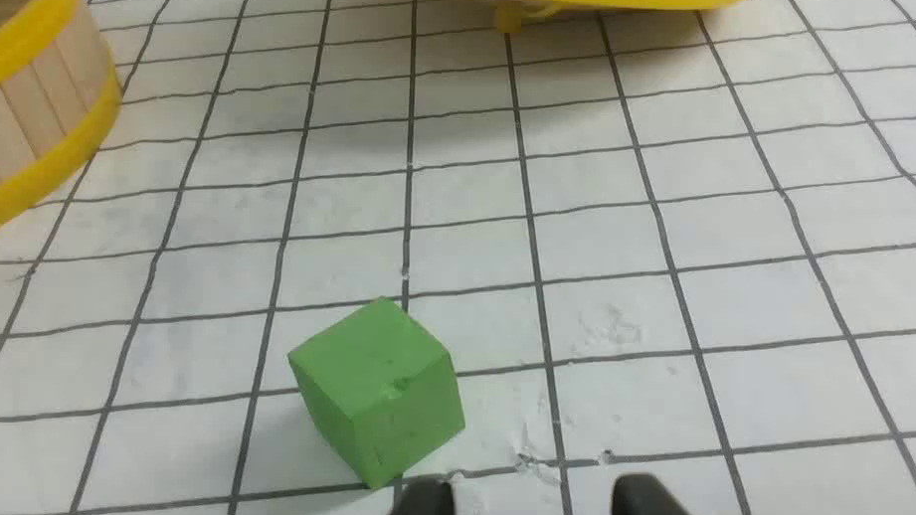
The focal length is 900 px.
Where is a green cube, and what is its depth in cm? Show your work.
Position in the image: (378, 391)
Edge pixels: (333, 324), (429, 453)
Apparent size = sqrt((429 - 333)**2 + (453 - 324)**2) = 161 px
True size ~ 4.7 cm
Depth = focal length * true size / apparent size = 900 * 4.7 / 161 = 26.3 cm
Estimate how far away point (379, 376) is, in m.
0.24
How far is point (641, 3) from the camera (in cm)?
35.6
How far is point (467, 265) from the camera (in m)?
0.33
